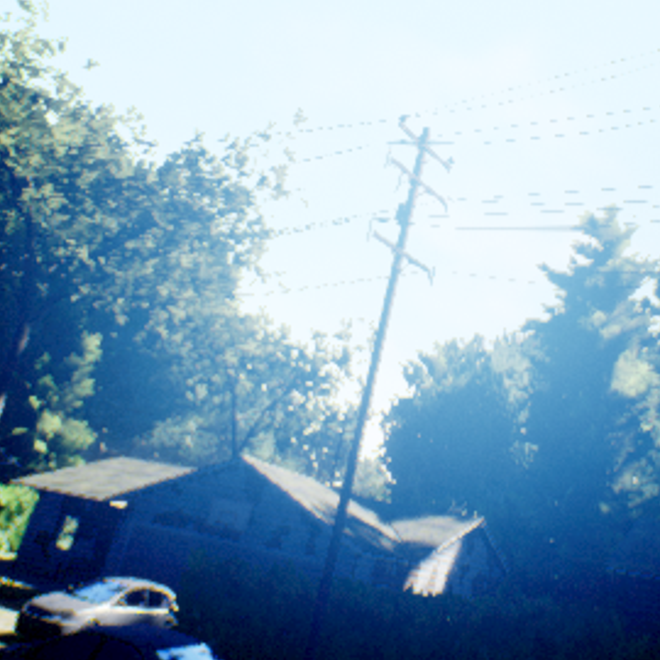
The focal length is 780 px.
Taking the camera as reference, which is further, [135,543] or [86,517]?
[86,517]

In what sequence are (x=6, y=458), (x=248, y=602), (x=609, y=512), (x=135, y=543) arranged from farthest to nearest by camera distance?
(x=6, y=458)
(x=609, y=512)
(x=135, y=543)
(x=248, y=602)

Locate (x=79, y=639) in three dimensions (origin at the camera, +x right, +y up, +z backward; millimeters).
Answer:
(-3750, -4623, -14583)

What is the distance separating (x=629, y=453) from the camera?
4095 centimetres

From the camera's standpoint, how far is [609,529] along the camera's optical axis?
128ft

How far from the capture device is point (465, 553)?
122ft

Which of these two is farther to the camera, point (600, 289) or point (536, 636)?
point (600, 289)

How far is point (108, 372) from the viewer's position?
80.5 metres

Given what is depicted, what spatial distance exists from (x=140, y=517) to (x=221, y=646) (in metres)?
15.5

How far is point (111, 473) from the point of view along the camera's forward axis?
44338 mm

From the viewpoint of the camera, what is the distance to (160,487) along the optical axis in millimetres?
33356

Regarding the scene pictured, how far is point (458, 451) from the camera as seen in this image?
60.8 metres

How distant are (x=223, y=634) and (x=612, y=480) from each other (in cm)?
2996

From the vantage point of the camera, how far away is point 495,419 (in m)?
59.4

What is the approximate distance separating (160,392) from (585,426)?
160 feet

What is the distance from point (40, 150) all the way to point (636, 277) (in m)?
34.7

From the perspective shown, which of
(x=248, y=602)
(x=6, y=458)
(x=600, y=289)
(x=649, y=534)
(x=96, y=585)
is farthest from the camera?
(x=6, y=458)

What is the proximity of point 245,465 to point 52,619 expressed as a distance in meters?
10.2

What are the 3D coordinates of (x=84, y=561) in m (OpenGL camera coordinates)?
(-10.20, -9.43, -39.46)

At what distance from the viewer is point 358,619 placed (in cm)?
1745

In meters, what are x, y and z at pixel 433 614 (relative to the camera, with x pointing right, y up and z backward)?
(2.22, -5.38, -16.84)

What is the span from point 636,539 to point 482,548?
9.90 m

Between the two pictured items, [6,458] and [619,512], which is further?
[6,458]
